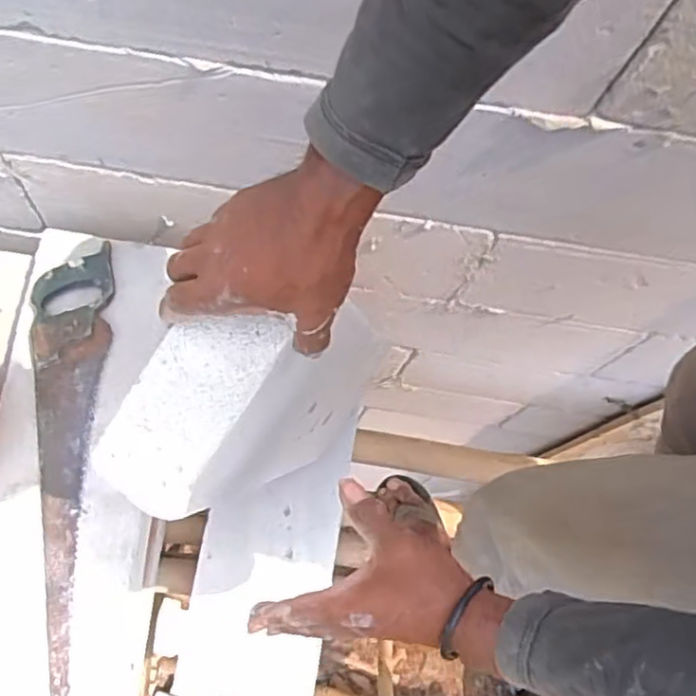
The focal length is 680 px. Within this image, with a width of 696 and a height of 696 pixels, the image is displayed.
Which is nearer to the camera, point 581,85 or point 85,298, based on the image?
point 581,85

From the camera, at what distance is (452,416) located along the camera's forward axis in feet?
5.395

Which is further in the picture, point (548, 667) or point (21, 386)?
point (21, 386)

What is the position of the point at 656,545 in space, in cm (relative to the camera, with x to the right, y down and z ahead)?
(21.3, 14.0, 49.1)

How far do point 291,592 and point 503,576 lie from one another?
400 mm

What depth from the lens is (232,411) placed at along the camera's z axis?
0.436 m

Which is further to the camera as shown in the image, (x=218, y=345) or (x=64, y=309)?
(x=64, y=309)

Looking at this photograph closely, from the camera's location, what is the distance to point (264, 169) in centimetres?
78.6

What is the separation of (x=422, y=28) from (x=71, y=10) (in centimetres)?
41.8

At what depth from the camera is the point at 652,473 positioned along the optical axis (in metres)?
0.536

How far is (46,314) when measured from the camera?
0.820 m

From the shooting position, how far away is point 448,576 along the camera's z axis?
0.417 meters

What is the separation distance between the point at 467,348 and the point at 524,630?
857 millimetres

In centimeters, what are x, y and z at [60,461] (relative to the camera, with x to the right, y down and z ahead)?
(-34.6, 13.5, 76.9)

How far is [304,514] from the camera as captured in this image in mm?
1017

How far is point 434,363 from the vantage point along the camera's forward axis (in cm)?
131.2

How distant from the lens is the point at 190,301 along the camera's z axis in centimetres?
41.7

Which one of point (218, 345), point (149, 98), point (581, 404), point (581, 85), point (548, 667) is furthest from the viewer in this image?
point (581, 404)

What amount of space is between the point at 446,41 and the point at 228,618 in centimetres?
84.3

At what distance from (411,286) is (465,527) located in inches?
16.50

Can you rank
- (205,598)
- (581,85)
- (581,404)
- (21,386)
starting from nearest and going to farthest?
(581,85)
(21,386)
(205,598)
(581,404)

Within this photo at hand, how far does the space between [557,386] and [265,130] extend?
2.723ft

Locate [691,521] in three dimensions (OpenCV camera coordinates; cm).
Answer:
(22.7, 11.8, 47.6)
